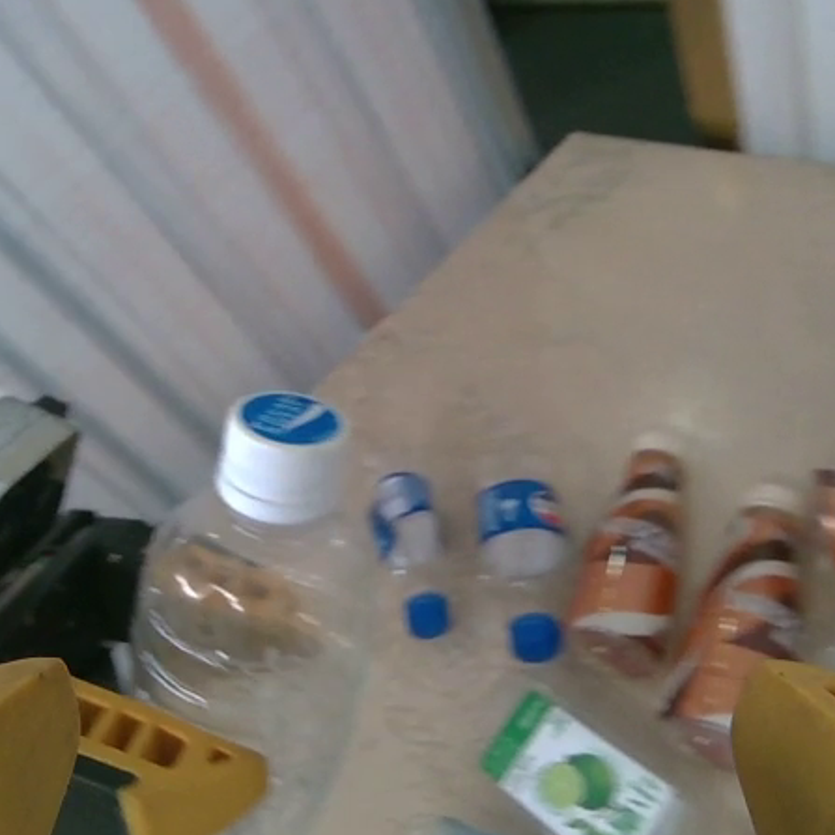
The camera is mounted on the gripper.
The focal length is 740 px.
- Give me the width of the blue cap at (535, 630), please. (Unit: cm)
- About 3.0 centimeters, judging by the image.
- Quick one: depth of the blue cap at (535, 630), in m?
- The blue cap at (535, 630) sits about 0.437 meters away.
